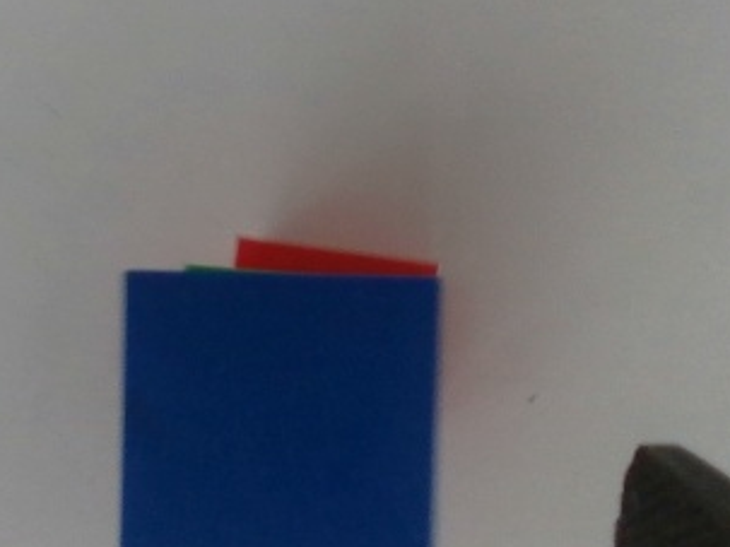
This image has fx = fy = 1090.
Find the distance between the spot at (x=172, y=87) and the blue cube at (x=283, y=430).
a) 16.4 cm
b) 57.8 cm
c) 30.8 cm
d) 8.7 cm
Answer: a
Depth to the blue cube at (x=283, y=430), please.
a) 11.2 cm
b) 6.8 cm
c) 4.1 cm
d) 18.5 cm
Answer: d
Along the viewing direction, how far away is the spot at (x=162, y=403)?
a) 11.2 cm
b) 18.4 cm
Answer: b
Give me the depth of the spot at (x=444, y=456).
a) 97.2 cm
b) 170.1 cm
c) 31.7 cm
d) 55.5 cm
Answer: c
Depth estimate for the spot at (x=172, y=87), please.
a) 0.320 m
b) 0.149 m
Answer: a
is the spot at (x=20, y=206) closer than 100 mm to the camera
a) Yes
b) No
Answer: b
